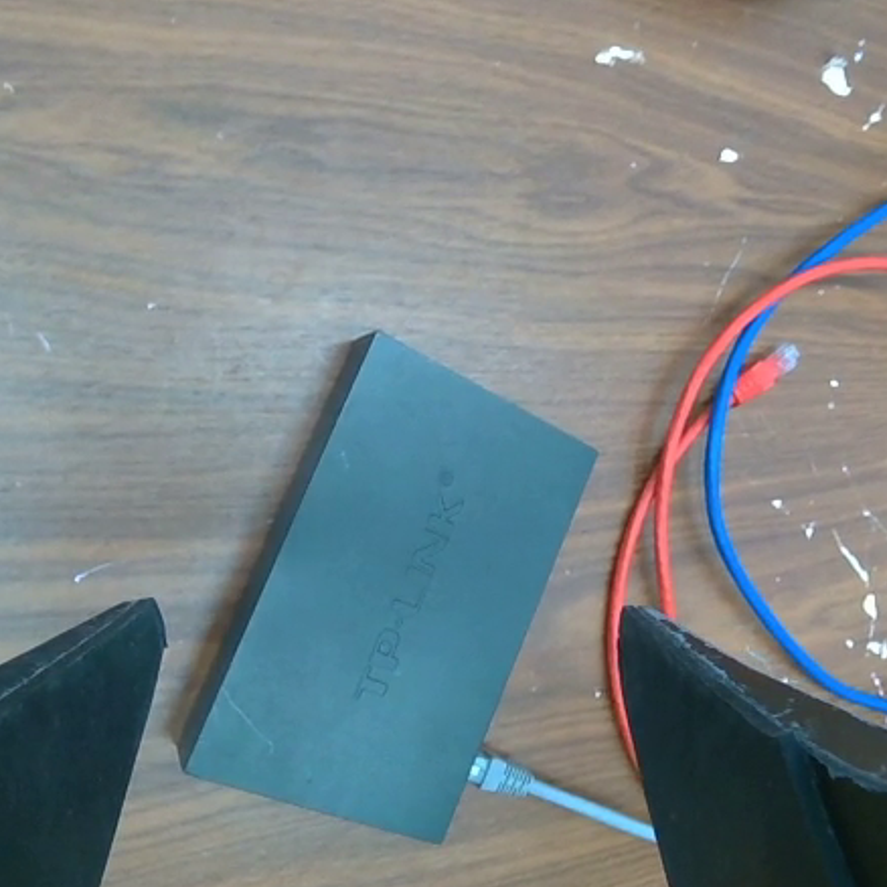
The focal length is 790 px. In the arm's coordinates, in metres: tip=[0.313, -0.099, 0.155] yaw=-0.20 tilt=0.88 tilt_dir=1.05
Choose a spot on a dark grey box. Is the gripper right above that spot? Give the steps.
Dark grey box: pixel (351, 691)
Where the gripper would land: (268, 556)
Error right in the image ≈ 0.029 m
Error up in the image ≈ -0.047 m
Image right, in the arm's axes = (cos(yaw), sin(yaw)) = (cos(-0.20), sin(-0.20)) = (0.980, -0.199)
Image up, in the arm's axes = (-sin(yaw), cos(yaw)) = (0.199, 0.980)
Move = error right × image right + error up × image up = 0.029 × (0.980, -0.199) + (-0.047) × (0.199, 0.980) = (0.019, -0.052) m
Target = tip + move = (0.313, -0.099) + (0.019, -0.052) = (0.332, -0.151) m
Length of the move = √(0.019² + (-0.052)²) = 0.055 m
Lined up (within 0.02 m)? 0.055 ≥ 0.02, so no
